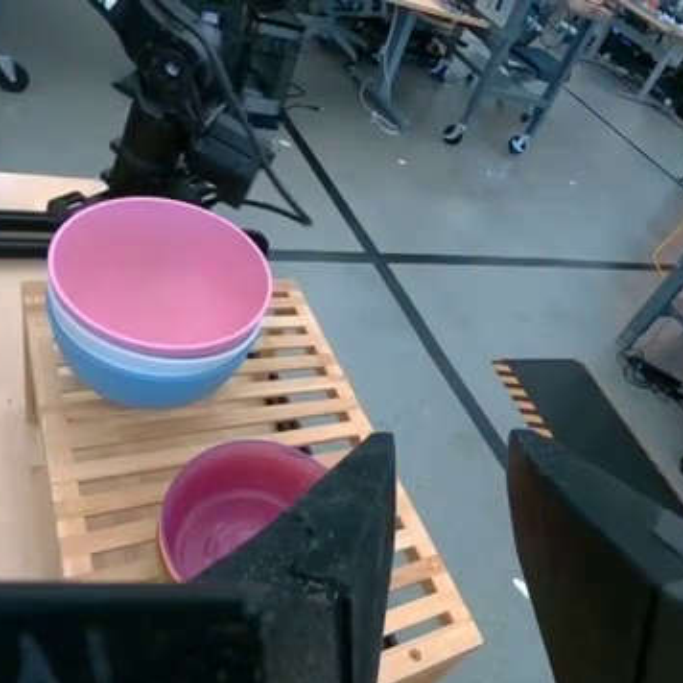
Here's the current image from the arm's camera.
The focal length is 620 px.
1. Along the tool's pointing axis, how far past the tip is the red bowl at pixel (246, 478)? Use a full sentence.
In the pointing direction, the distance still to close between the jaws and the red bowl at pixel (246, 478) is 0.262 m.
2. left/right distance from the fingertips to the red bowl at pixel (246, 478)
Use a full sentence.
The side-to-side move that centers the gripper on the red bowl at pixel (246, 478) is 0.105 m left.
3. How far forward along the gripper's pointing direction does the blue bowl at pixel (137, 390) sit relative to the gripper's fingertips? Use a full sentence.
Along the gripper's pointing direction, the blue bowl at pixel (137, 390) lies ahead of the fingertips by 0.282 m.
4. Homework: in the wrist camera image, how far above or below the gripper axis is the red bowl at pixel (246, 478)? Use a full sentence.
In the wrist view, the vertical jog that puts the tool tip in line with the red bowl at pixel (246, 478) is 0.171 m down.
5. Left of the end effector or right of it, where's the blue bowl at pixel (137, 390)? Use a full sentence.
With the gripper as reference, the blue bowl at pixel (137, 390) sits to the left.
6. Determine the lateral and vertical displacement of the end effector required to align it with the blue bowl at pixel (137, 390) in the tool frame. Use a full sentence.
The alignment correction needed for the blue bowl at pixel (137, 390) in the tool frame is 0.179 m left and 0.116 m down.
